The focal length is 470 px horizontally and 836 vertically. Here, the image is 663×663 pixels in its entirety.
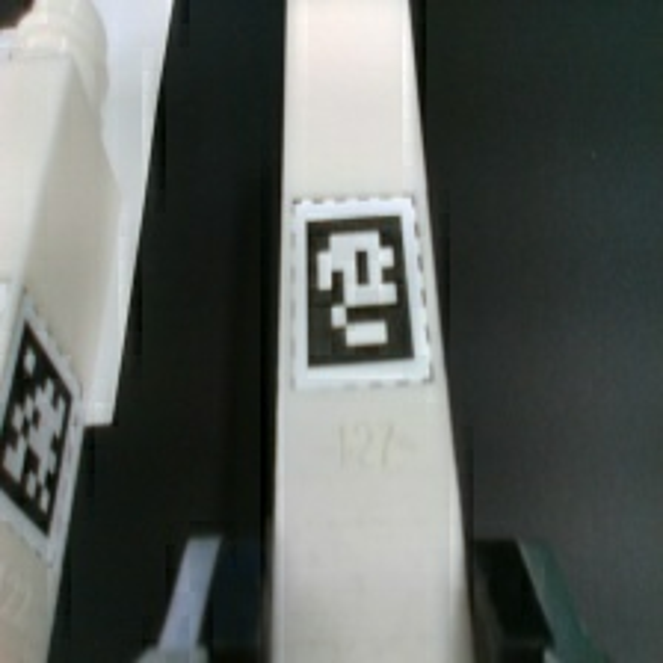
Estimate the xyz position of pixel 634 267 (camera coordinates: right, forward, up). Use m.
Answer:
(0.080, 0.126, 0.009)

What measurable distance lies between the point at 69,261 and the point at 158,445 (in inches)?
1.27

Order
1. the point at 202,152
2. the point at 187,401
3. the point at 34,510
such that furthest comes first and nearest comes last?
the point at 202,152 → the point at 187,401 → the point at 34,510

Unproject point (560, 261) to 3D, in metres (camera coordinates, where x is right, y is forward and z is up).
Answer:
(0.061, 0.128, 0.010)

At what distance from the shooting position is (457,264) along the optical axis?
12.8cm

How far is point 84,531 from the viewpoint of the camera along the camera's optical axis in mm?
108

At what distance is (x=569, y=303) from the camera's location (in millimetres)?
123

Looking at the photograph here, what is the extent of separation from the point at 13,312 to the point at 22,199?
0.017 meters

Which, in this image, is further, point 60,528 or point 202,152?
point 202,152

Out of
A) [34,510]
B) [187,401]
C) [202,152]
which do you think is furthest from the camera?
[202,152]

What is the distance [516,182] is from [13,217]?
128mm

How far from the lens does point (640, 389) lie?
0.115 metres

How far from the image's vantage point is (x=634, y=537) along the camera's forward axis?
10.4cm

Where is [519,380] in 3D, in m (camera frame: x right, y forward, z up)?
(0.046, 0.117, -0.008)

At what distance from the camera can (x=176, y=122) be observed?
0.492 feet

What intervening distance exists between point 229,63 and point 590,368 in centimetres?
12.1

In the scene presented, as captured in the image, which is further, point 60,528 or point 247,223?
point 247,223

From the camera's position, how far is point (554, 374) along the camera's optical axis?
0.383 ft

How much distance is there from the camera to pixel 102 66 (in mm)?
137

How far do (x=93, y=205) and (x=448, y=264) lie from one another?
95 mm

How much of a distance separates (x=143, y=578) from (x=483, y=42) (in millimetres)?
136

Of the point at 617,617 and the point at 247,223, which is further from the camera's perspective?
the point at 247,223

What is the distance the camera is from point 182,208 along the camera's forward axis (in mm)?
139
